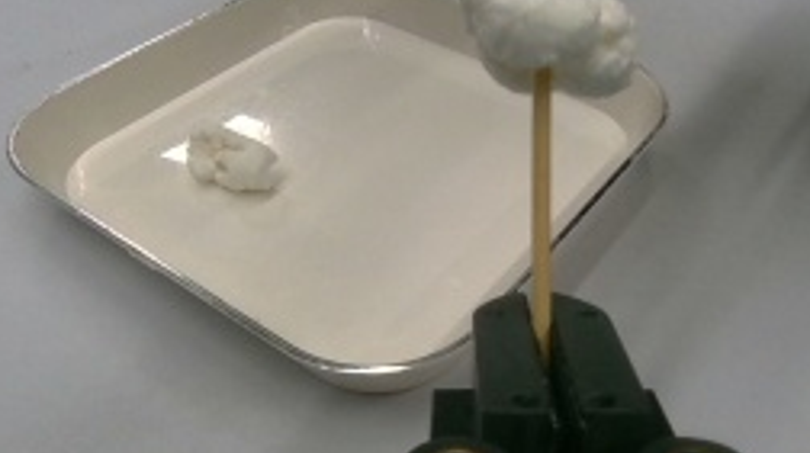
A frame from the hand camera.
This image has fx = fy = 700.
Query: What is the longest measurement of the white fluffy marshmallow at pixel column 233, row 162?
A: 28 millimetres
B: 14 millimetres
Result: A: 28 millimetres
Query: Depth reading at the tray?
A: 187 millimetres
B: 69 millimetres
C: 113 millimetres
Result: A: 187 millimetres
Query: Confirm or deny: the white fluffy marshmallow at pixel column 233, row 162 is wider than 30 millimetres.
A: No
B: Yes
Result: A: No
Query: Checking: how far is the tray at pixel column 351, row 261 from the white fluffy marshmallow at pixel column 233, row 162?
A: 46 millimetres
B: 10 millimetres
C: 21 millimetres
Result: A: 46 millimetres
